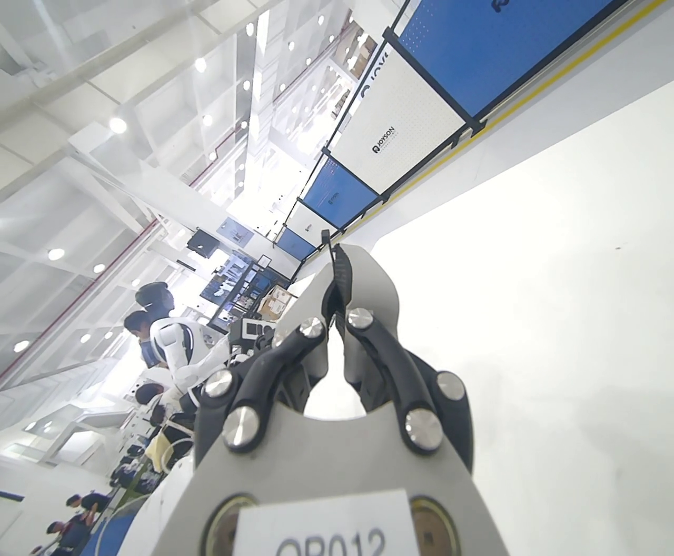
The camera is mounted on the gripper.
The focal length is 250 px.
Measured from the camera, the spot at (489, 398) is 0.237 m away.
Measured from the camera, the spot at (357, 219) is 4.085 m away.
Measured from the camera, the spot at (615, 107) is 1.120 m away.
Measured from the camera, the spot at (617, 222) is 0.230 m away.
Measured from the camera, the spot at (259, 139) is 6.954 m away.
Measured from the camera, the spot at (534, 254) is 0.285 m away.
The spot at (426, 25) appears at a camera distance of 1.718 m.
